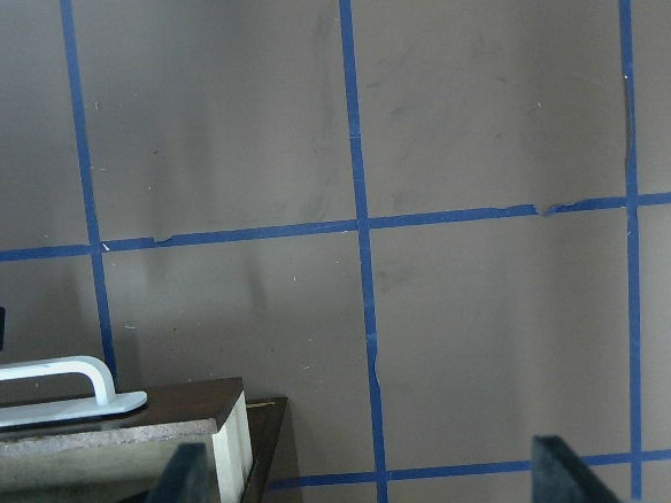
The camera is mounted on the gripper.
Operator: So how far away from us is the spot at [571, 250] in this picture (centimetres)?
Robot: 47.9 centimetres
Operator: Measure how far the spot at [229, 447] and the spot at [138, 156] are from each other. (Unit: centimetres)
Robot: 27.0 centimetres
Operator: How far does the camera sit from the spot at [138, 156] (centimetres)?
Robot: 47.1 centimetres
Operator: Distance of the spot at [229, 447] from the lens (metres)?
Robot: 0.337 metres
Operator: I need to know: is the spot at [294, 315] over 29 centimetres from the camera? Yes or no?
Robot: Yes
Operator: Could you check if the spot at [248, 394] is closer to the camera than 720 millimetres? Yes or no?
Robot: Yes
